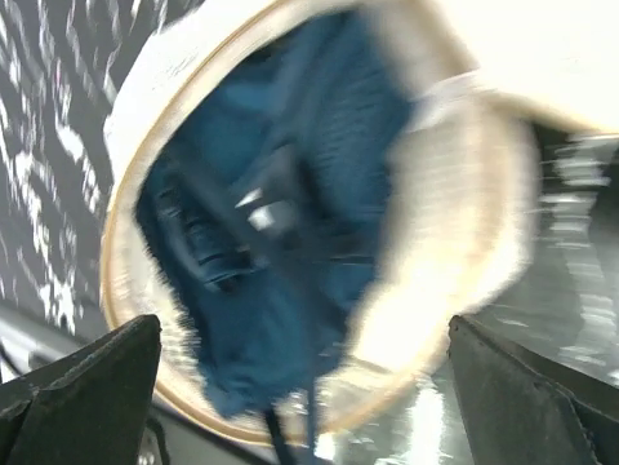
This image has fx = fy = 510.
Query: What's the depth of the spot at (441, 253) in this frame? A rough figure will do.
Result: Its depth is about 0.19 m.
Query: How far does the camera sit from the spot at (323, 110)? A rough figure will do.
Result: Estimated at 0.18 m.
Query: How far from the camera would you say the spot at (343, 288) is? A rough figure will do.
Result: I'd say 0.19 m.
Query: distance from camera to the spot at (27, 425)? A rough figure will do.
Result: 0.08 m.
